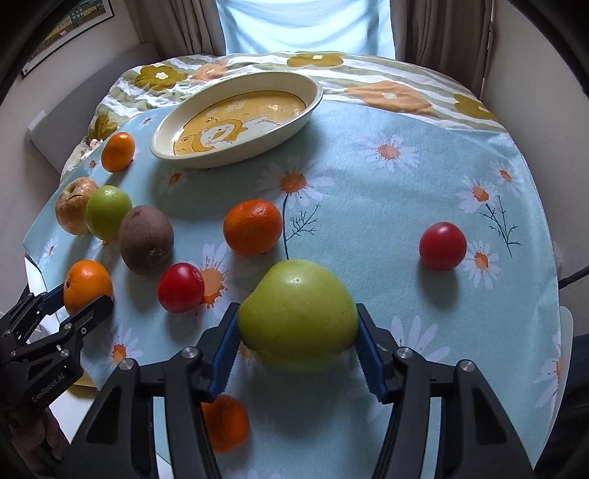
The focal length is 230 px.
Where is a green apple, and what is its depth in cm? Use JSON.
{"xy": [297, 321], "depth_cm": 8.4}
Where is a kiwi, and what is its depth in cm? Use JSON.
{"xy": [146, 233], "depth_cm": 13.4}
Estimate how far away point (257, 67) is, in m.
0.759
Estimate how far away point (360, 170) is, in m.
0.178
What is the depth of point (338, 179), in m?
0.175
